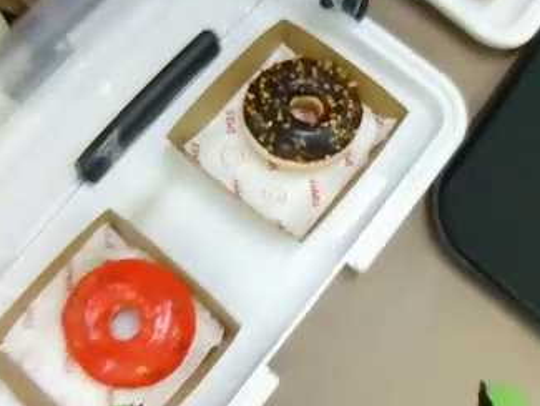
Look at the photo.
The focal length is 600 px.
**Question:** closest to cam between the surface at (175,5) and the surface at (112,300)?
**Answer:** the surface at (175,5)

**Question:** Depth to the surface at (414,288), please. [cm]
**Answer:** 45.8 centimeters

**Question:** How far away does the surface at (469,64) sit from the point where this was shot in cm?
**Answer:** 52.3 centimeters

**Question:** Give me the range from the camera to the surface at (397,54). [cm]
**Answer:** 48.8 centimeters

**Question:** What distance is the surface at (321,94) from the camera at in cm?
**Answer:** 46.0 centimeters

**Question:** How far is the surface at (255,180) from me, looking through this camera in cm?
**Answer:** 46.3 centimeters

